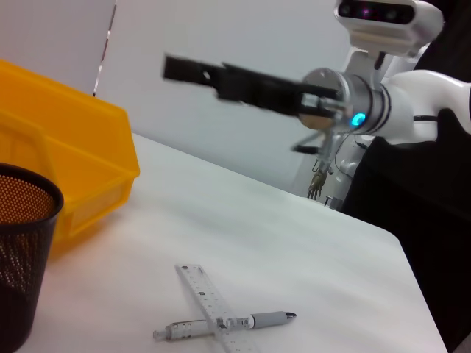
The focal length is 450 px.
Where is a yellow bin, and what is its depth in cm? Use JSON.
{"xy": [73, 162], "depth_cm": 48.6}
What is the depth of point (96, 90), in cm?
80.4
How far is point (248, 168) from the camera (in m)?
0.82
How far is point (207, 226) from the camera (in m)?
0.56
